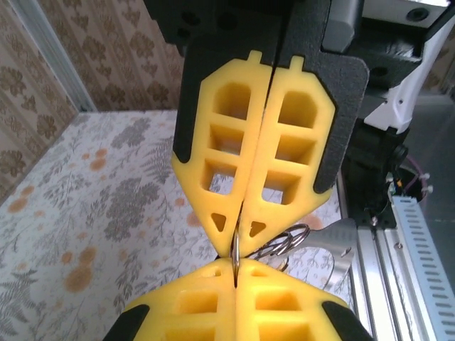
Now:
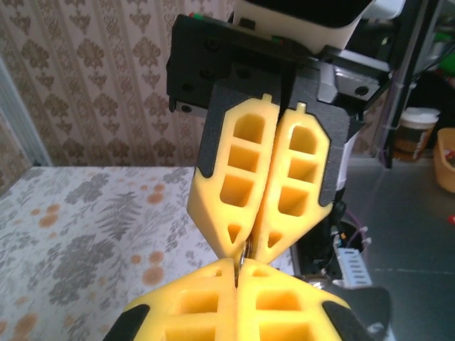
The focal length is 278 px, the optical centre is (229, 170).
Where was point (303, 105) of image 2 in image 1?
moved
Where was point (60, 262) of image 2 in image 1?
[111, 203]
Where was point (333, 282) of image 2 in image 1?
[385, 231]
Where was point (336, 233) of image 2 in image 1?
[391, 180]
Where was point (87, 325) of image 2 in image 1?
[139, 260]
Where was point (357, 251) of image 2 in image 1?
[414, 199]
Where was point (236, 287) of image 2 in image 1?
on the gripper
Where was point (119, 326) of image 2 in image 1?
on the gripper
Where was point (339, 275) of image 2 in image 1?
[393, 225]
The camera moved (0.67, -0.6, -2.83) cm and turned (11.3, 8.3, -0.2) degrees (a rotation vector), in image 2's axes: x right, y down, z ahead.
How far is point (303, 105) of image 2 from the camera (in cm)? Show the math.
Same point in image 1: it moved, so can't triangulate
Estimated depth ≈ 10.8 cm
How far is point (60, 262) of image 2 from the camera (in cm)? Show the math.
Same point in image 1: (111, 203)
Lens distortion: small
Without the rotation = (111, 203) rotated by (-11.3, -8.3, 0.2) degrees = (53, 265)
Disparity in x = 53 − 60 = -7 px, too small to triangulate
Estimated depth ≈ 52.8 cm
